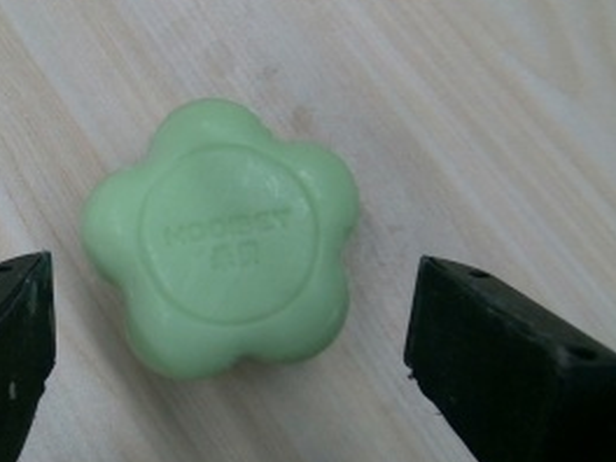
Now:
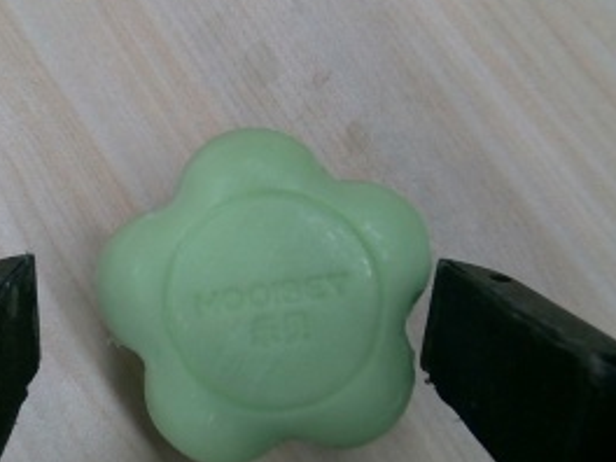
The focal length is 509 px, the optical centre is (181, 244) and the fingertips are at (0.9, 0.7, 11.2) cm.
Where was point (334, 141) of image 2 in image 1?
[283, 122]
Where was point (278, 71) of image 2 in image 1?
[234, 64]
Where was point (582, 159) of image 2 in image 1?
[488, 137]
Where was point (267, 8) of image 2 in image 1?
[223, 13]
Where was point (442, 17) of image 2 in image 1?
[369, 21]
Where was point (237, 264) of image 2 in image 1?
[199, 203]
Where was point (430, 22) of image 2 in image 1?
[359, 25]
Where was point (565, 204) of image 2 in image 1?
[477, 173]
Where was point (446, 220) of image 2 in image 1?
[379, 188]
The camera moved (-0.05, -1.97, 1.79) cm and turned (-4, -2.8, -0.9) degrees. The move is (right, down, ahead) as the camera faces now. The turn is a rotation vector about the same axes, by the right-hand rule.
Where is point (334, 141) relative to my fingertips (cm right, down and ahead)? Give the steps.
Same point in image 1: (283, 122)
Lens distortion: small
Without the rotation = (283, 122) rotated by (4, 2.8, 0.9) degrees = (314, 84)
Parallax in y = 84 − 141 = -57 px
Pixels from centre = 84 − 244 = -160 px
Depth = (focal length × move down − pixels from centre × move ahead) / parallax = (509 × (-1.97) − (-160) × 1.79) / (-57) = (-1002.73 − (-286.4)) / (-57) = -716.33 / (-57) = 12.6 cm
Right of the camera = (x − centre x) × depth / focal length = (334 − 181) × 12.6 / 509 = 3.8 cm
Down from the camera = (y − centre y) × depth / focal length = (141 − 244) × 12.6 / 509 = -2.5 cm
From the fingertips = (right, down, depth) − fingertips = (3.8, -2.5, 12.6) − (0.9, 0.7, 11.2) = (2.9, -3.2, 1.4) cm
Is that point where the fingertips would close? no
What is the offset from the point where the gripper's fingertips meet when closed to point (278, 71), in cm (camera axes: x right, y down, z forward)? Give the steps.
Same point in image 1: (234, 64)
Lens distortion: small
Without the rotation = (234, 64) rotated by (4, 2.8, 0.9) degrees = (264, 23)
Parallax in y = 23 − 71 = -48 px
Pixels from centre = 23 − 244 = -221 px
Depth = (focal length × move down − pixels from centre × move ahead) / parallax = (509 × (-1.97) − (-221) × 1.79) / (-48) = (-1002.73 − (-395.59)) / (-48) = -607.14 / (-48) = 12.6 cm
Right of the camera = (x − centre x) × depth / focal length = (278 − 181) × 12.6 / 509 = 2.4 cm
Down from the camera = (y − centre y) × depth / focal length = (71 − 244) × 12.6 / 509 = -4.3 cm
From the fingertips = (right, down, depth) − fingertips = (2.4, -4.3, 12.6) − (0.9, 0.7, 11.2) = (1.5, -5.0, 1.4) cm
Is that point where the fingertips would close? no
